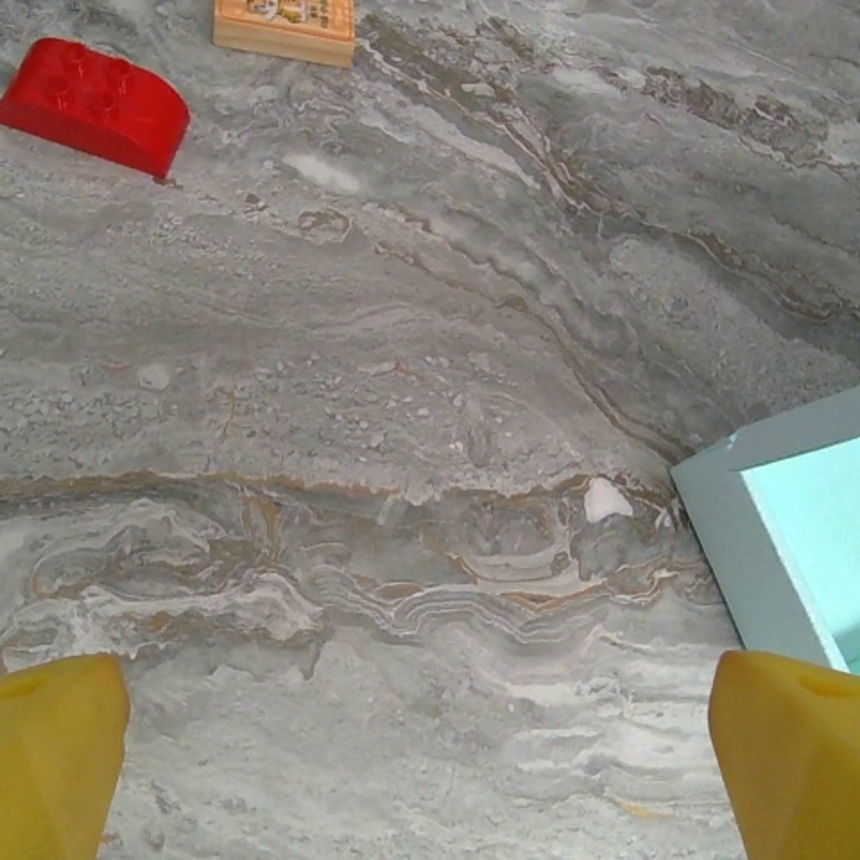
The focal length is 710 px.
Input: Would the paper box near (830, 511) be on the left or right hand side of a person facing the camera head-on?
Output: Left.
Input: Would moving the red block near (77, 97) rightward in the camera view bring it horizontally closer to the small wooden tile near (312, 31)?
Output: Yes.
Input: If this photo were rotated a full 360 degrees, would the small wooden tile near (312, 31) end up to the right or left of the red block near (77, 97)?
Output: Right.
